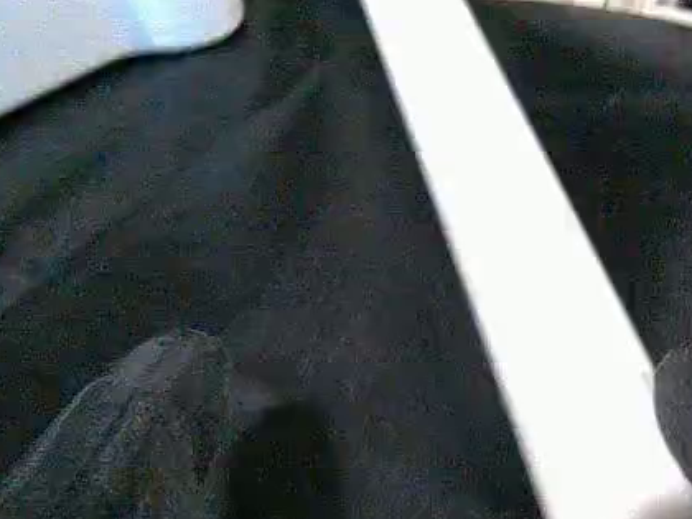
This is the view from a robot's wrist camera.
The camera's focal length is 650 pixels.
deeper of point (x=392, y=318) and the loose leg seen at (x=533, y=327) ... point (x=392, y=318)
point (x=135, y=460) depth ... 7.2 centimeters
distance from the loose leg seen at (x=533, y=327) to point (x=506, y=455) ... 2.5 centimeters
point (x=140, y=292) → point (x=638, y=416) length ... 11.3 centimeters
